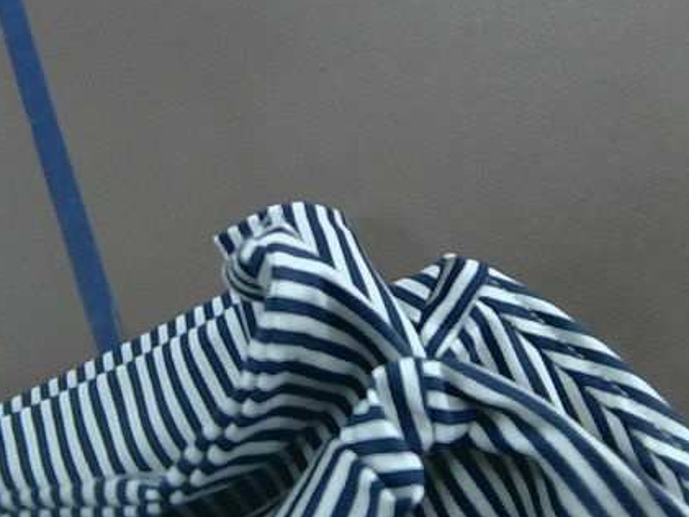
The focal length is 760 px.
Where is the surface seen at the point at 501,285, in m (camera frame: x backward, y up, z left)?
(-0.203, -0.007, -0.041)

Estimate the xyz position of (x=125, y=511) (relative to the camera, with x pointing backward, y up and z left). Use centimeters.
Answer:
(-19.8, -6.5, 5.7)

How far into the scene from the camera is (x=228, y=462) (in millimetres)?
190

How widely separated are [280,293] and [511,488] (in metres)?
0.064

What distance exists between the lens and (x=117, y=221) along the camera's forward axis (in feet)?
0.759

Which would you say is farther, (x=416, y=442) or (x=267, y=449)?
(x=267, y=449)

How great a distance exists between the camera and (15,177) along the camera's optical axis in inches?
9.43

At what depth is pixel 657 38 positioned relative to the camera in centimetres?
20.6

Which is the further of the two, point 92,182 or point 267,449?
point 92,182

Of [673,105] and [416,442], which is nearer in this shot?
[416,442]

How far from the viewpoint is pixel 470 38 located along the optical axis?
0.707 feet

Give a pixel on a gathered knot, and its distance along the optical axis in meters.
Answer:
(391, 401), 0.163 meters

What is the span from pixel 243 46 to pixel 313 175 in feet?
0.155

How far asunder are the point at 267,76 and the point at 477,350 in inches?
3.98

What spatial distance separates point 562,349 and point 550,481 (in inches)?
1.95

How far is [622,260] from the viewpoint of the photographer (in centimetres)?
20.4

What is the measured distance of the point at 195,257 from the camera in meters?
0.225

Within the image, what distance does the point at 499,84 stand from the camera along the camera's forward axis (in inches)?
8.39
